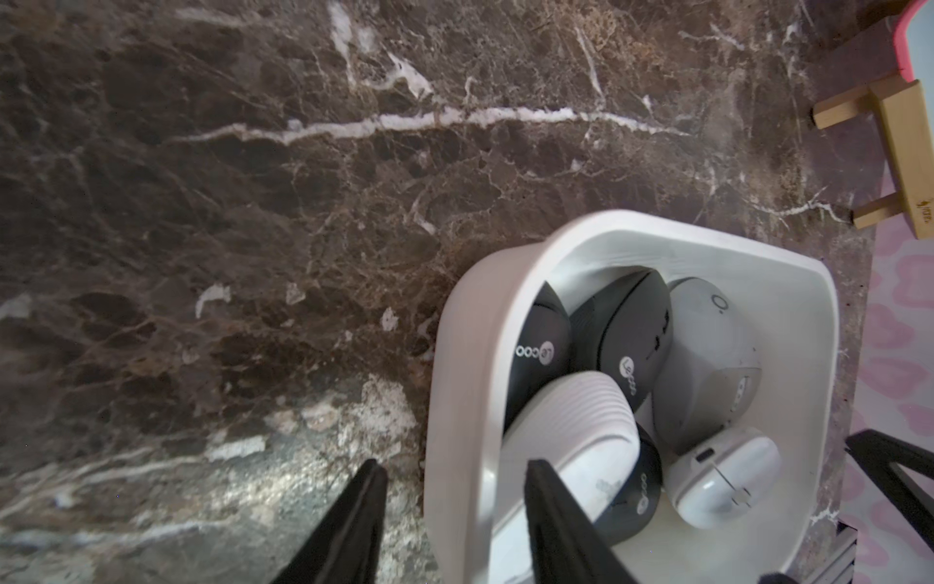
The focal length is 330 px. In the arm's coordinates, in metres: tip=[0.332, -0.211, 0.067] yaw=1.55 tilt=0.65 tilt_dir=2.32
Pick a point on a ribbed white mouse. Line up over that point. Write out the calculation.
Ribbed white mouse: at (570, 434)
Going straight down, the gripper lands at: (457, 475)
Error right in the picture ≈ 0.043 m
Error up in the picture ≈ 0.003 m
Picture right, in the arm's axes = (cos(yaw), sin(yaw)) = (cos(1.55), sin(1.55)) = (0.021, 1.000)
Picture up, in the arm's axes = (-sin(yaw), cos(yaw)) = (-1.000, 0.021)
Move = error right * picture right + error up * picture up = 0.043 * (0.021, 1.000) + 0.003 * (-1.000, 0.021) = (-0.002, 0.043) m
New position = tip + move = (0.332, -0.211) + (-0.002, 0.043) = (0.330, -0.168) m
Distance to move = sqrt((-0.002)^2 + 0.043^2) = 0.043 m
Already lined up (within 0.02 m)? 0.043 >= 0.02, so no
